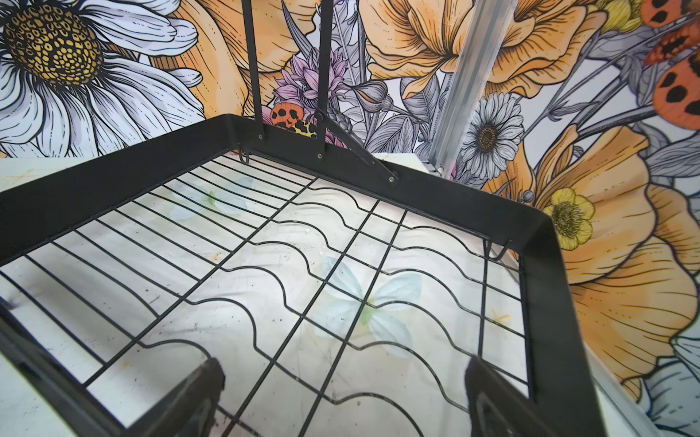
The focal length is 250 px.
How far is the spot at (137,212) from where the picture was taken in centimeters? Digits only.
28.8

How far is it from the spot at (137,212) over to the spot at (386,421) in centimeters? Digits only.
32.9

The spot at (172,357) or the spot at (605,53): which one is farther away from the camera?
spot at (605,53)

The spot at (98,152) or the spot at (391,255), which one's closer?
spot at (391,255)

